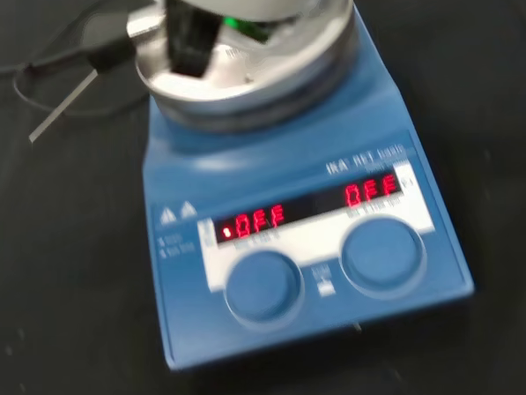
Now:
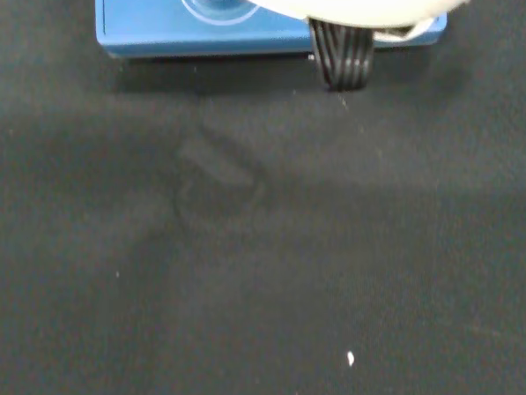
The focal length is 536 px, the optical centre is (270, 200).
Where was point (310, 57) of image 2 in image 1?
[354, 329]
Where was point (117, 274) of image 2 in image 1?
out of view
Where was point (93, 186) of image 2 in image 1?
out of view
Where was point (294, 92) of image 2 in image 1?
[347, 369]
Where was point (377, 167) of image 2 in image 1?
out of view
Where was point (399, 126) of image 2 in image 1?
[455, 389]
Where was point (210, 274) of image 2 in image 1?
out of view
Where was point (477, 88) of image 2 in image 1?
[521, 331]
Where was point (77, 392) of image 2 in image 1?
out of view
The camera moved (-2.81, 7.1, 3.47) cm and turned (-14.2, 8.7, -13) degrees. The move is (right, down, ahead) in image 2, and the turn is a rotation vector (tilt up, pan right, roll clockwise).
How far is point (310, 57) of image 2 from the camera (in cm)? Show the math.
Match in image 1: (354, 329)
Lens distortion: small
Corrected for the turn = (354, 329) rotated by (14.2, -8.7, 13) degrees = (256, 200)
Disparity in y = 200 − 57 = 143 px
Pixels from centre = 200 − 200 = 0 px
Depth = (focal length × move down − pixels from centre × move ahead) ÷ disparity = (536 × 7.1 − 0 × 3.47) ÷ 143 = (3805.6 − 0) ÷ 143 = 3805.6 ÷ 143 = 26.6 cm
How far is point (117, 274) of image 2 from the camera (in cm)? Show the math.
Match in image 1: out of view, so can't triangulate
Depth by eye ≈ 22.1 cm
